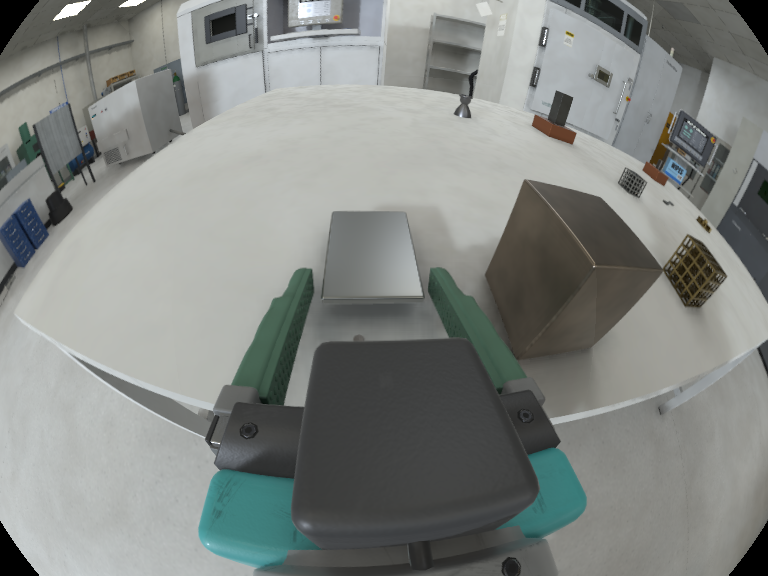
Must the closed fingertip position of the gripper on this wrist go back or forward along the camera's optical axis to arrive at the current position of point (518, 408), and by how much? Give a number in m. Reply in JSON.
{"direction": "back", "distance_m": 0.109}

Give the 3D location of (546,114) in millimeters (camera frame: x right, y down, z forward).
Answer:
(1838, -1962, 2231)

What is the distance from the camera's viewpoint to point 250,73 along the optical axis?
2030 millimetres

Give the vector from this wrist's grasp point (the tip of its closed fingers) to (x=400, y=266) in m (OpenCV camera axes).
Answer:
(0.018, -0.008, 0.001)

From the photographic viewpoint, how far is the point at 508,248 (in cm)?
16.2

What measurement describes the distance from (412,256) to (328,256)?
5.5 cm

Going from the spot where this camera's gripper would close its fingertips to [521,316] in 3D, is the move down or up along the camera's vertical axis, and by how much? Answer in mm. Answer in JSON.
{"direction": "down", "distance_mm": 22}

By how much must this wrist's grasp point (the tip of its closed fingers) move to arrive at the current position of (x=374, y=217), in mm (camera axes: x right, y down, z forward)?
(0, -49, 35)

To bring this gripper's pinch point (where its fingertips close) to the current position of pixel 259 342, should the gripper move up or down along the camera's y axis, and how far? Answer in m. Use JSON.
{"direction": "down", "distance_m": 0.026}

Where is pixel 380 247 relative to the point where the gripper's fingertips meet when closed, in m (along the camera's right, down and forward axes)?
(0.005, -0.022, 0.012)

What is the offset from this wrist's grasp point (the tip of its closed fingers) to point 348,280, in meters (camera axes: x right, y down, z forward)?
(-0.013, 0.001, -0.010)

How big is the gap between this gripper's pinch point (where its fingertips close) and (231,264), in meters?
0.117

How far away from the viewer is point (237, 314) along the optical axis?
0.162 m

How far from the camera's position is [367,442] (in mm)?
31

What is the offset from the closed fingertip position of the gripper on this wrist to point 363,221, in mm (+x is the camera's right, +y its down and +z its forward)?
(-8, -45, 30)

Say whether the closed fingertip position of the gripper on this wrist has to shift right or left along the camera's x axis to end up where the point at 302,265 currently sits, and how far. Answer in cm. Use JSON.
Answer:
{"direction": "left", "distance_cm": 5.3}

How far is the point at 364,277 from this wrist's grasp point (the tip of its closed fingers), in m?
0.008

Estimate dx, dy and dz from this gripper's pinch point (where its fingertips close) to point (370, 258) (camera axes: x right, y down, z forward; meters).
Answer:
(-0.001, -0.014, 0.004)

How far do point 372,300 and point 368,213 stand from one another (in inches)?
3.34

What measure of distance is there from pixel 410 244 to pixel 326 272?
0.201ft
